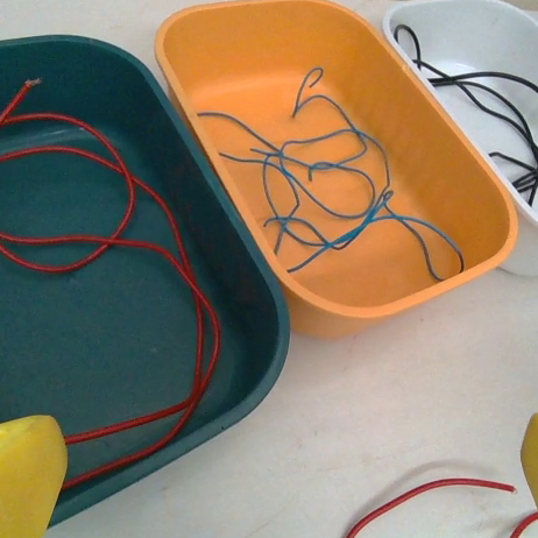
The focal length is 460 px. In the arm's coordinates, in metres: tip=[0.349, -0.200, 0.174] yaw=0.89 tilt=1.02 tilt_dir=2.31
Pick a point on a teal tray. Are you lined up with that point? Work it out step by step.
Teal tray: at (261, 281)
Spot straight below the gripper: (219, 504)
Gap right in the picture: about 0.007 m
Gap up in the picture: about 0.090 m
Picture right, in the arm's axes = (cos(yaw), sin(yaw)) = (cos(0.89), sin(0.89)) = (0.629, 0.777)
Picture up, in the arm's axes = (-sin(yaw), cos(yaw)) = (-0.777, 0.629)
Move = gap right * picture right + gap up * picture up = 0.007 * (0.629, 0.777) + 0.090 * (-0.777, 0.629) = (-0.066, 0.062) m
Target = tip + move = (0.349, -0.200) + (-0.066, 0.062) = (0.283, -0.138) m
Distance to move = sqrt((-0.066)^2 + 0.062^2) = 0.091 m
Lined up (within 0.02 m)? 0.091 >= 0.02, so no
